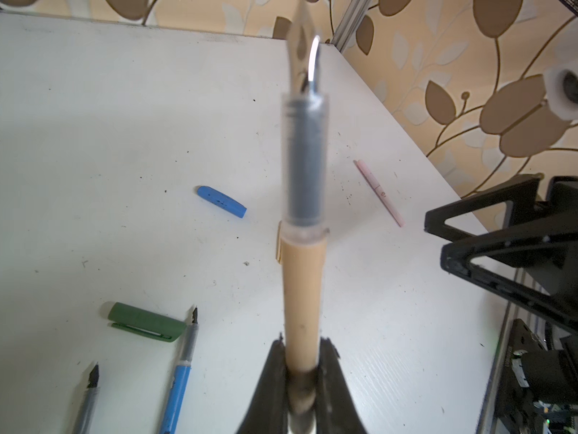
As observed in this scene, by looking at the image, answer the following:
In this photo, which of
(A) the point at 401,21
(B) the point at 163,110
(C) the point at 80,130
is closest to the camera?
(C) the point at 80,130

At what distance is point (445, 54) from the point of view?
55.0 centimetres

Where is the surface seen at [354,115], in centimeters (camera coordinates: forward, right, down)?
(53.5, 14.9, -21.3)

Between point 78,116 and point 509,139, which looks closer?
point 78,116

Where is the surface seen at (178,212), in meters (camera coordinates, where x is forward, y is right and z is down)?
(0.271, -0.119, -0.005)

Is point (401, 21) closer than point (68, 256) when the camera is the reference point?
No

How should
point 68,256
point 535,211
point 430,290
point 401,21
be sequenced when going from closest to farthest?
point 535,211 → point 68,256 → point 430,290 → point 401,21

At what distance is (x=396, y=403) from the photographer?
0.267m

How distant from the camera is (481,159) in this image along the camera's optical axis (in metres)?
0.563

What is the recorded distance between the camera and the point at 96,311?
0.206m

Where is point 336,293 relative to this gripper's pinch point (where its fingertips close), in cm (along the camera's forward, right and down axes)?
(20.9, 5.6, 3.9)

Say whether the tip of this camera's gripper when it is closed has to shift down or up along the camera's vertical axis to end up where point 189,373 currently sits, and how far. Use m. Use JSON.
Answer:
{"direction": "down", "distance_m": 0.070}

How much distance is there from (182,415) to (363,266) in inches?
9.98

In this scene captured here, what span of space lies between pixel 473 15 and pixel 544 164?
335 mm

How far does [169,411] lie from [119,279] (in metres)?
0.110

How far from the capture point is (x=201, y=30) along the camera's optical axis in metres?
0.466

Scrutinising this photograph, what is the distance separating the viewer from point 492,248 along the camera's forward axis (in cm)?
13.0

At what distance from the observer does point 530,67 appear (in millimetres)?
459

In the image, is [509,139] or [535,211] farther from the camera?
[509,139]

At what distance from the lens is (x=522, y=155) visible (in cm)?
50.6

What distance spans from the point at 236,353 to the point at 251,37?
1.810 feet

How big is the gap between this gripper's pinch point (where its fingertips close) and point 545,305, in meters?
0.136

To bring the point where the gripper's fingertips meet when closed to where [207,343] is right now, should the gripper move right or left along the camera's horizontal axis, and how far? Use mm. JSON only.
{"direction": "left", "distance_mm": 79}

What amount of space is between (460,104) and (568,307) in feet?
1.958

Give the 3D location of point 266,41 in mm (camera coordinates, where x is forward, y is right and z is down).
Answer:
(531, -47, -357)

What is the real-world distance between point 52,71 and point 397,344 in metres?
0.512

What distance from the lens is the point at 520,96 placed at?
0.481m
